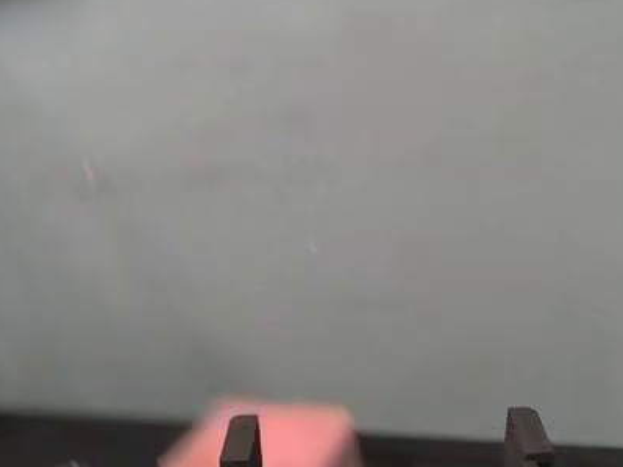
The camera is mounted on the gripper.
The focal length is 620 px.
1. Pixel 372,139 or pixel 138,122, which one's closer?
pixel 372,139
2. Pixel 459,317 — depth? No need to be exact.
752 mm
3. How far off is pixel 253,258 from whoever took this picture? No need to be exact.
848 mm
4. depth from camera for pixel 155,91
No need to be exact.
801 mm
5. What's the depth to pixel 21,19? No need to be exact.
843 mm
